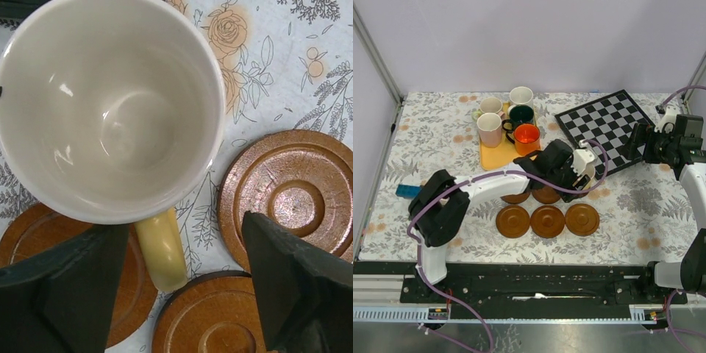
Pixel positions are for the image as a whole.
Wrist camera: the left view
* **the coaster at (18, 235) forward separation from the jaw tips along the gripper's pointing direction:** 22 mm
* **the coaster at (18, 235) side relative to gripper (left/right):** left
